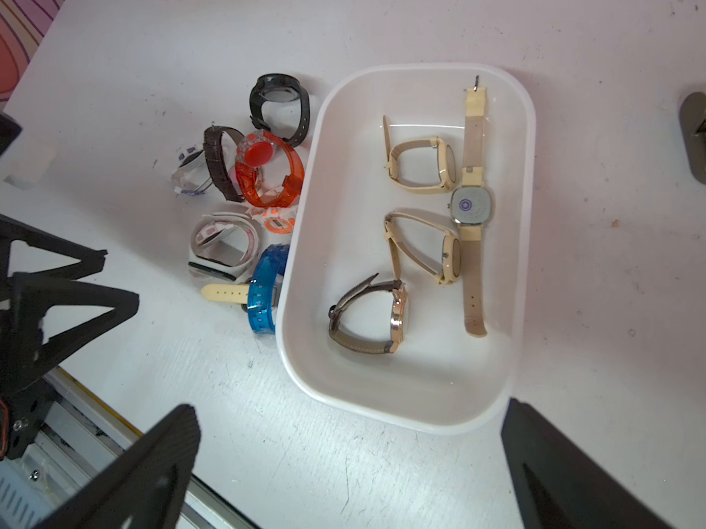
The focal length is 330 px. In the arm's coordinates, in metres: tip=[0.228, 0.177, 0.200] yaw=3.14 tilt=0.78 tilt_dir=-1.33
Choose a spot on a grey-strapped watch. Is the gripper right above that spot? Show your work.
Grey-strapped watch: pixel (398, 312)
Where the gripper would land: (410, 370)
Offset right in the image: about -0.005 m
Offset up in the image: about 0.041 m
Image right, in the arm's axes = (cos(yaw), sin(yaw)) = (cos(3.14), sin(3.14)) = (-1.000, 0.002)
Image up, in the arm's axes = (-sin(yaw), cos(yaw)) = (-0.002, -1.000)
Move = offset right * image right + offset up * image up = -0.005 * (-1.000, 0.002) + 0.041 * (-0.002, -1.000) = (0.005, -0.041) m
New position = tip + move = (0.228, 0.177) + (0.005, -0.041) = (0.233, 0.136) m
Length of the move = sqrt(0.005^2 + (-0.041)^2) = 0.041 m
Lined up (within 0.02 m)? 0.041 >= 0.02, so no
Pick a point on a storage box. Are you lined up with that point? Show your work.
Storage box: pixel (435, 384)
Where the gripper would land: (410, 370)
Offset right in the image: about 0.020 m
Offset up in the image: about -0.009 m
Image right, in the arm's axes = (cos(yaw), sin(yaw)) = (cos(3.14), sin(3.14)) = (-1.000, 0.002)
Image up, in the arm's axes = (-sin(yaw), cos(yaw)) = (-0.002, -1.000)
Move = offset right * image right + offset up * image up = 0.020 * (-1.000, 0.002) + (-0.009) * (-0.002, -1.000) = (-0.020, 0.009) m
New position = tip + move = (0.228, 0.177) + (-0.020, 0.009) = (0.208, 0.186) m
Length of the move = sqrt((-0.020)^2 + 0.009^2) = 0.022 m
Lined up (within 0.02 m)? 0.022 >= 0.02, so no
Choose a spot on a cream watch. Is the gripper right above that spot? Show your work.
Cream watch: pixel (443, 164)
Where the gripper would land: (410, 370)
Offset right in the image: about 0.037 m
Offset up in the image: about 0.152 m
Image right, in the arm's axes = (cos(yaw), sin(yaw)) = (cos(3.14), sin(3.14)) = (-1.000, 0.002)
Image up, in the arm's axes = (-sin(yaw), cos(yaw)) = (-0.002, -1.000)
Move = offset right * image right + offset up * image up = 0.037 * (-1.000, 0.002) + 0.152 * (-0.002, -1.000) = (-0.037, -0.152) m
New position = tip + move = (0.228, 0.177) + (-0.037, -0.152) = (0.191, 0.025) m
Length of the move = sqrt((-0.037)^2 + (-0.152)^2) = 0.156 m
Lined up (within 0.02 m)? 0.156 >= 0.02, so no
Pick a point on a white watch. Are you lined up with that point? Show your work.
White watch: pixel (210, 266)
Where the gripper would land: (410, 370)
Offset right in the image: about -0.188 m
Offset up in the image: about 0.085 m
Image right, in the arm's axes = (cos(yaw), sin(yaw)) = (cos(3.14), sin(3.14)) = (-1.000, 0.002)
Image up, in the arm's axes = (-sin(yaw), cos(yaw)) = (-0.002, -1.000)
Move = offset right * image right + offset up * image up = -0.188 * (-1.000, 0.002) + 0.085 * (-0.002, -1.000) = (0.188, -0.085) m
New position = tip + move = (0.228, 0.177) + (0.188, -0.085) = (0.416, 0.092) m
Length of the move = sqrt(0.188^2 + (-0.085)^2) = 0.206 m
Lined up (within 0.02 m)? 0.206 >= 0.02, so no
